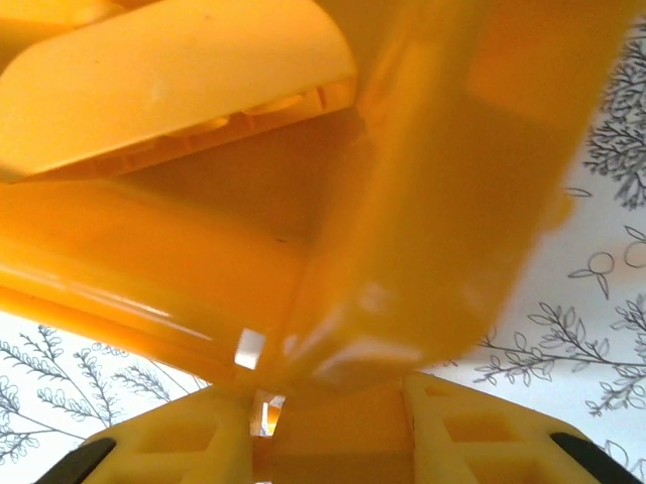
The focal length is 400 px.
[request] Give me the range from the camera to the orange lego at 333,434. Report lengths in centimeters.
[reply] ~7.4 centimeters
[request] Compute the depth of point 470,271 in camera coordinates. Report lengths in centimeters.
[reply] ~9.9 centimeters
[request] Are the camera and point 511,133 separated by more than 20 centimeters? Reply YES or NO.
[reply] NO
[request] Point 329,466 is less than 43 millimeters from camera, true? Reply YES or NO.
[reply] NO
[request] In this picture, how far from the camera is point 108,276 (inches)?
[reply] ~2.7 inches
